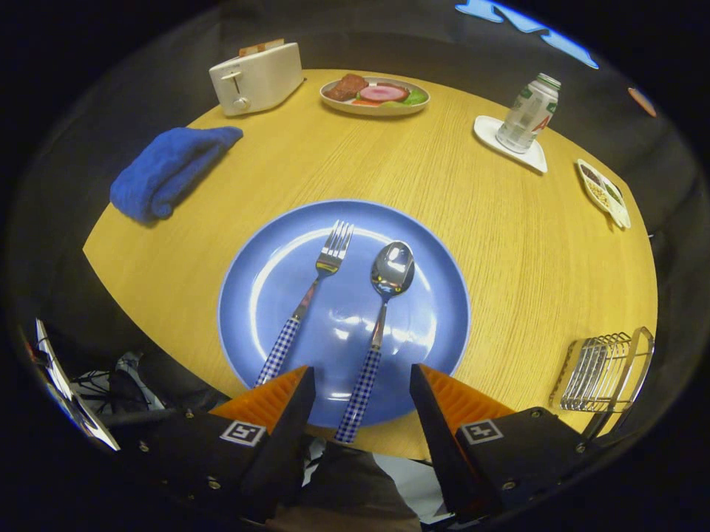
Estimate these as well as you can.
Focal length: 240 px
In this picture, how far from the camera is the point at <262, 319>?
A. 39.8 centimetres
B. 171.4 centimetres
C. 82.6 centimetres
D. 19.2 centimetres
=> D
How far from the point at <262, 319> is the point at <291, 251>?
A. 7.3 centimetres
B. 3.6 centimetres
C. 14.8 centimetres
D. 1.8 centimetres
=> A
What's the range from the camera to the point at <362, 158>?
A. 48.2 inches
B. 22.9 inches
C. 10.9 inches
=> C
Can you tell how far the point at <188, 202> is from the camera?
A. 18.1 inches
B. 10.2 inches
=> B
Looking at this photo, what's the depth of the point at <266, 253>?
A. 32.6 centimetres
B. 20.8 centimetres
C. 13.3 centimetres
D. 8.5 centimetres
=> B
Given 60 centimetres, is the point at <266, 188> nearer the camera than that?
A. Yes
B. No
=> A
